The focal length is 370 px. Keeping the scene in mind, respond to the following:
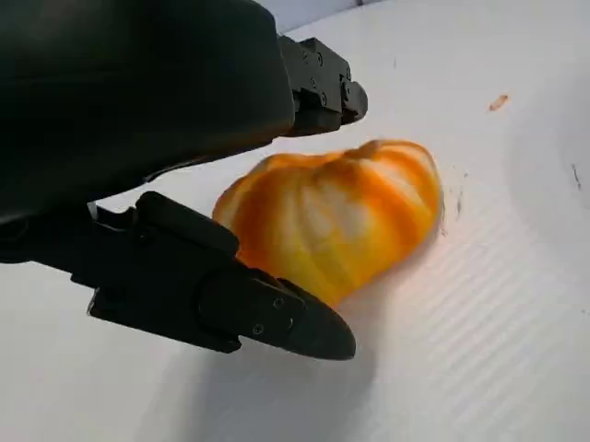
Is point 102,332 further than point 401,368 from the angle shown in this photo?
Yes

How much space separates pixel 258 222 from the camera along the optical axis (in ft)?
0.46

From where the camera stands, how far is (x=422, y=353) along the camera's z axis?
0.13 meters

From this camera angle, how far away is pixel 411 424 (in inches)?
4.67

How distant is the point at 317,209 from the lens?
138mm

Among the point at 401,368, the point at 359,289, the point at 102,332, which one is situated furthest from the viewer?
the point at 102,332

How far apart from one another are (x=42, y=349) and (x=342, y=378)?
20.8 centimetres

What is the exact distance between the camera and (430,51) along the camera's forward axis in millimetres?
267

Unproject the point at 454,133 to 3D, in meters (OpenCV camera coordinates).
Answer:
(0.086, -0.050, 0.201)

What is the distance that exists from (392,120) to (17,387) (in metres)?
0.28

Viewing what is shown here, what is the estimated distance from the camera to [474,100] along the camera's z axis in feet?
0.69

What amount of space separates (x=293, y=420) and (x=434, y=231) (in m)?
0.10

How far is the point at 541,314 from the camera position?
0.12m

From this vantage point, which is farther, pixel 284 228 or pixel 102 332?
pixel 102 332

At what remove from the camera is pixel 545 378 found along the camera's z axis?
0.366 feet

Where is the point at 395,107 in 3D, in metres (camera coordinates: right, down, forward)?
(0.064, -0.077, 0.240)

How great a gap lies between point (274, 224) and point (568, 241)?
0.368 feet

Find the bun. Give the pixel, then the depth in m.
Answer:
[336,216], 0.137 m
